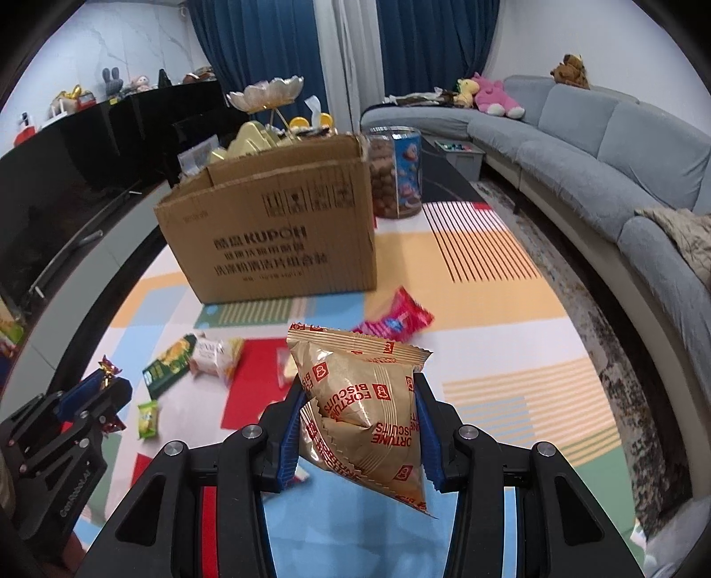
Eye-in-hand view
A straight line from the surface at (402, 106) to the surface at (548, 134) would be 42.6 inches long.
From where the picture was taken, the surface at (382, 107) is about 66.7 inches away.
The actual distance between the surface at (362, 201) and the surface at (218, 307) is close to 9.0 inches.
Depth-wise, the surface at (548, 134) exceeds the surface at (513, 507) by 43.8 inches.
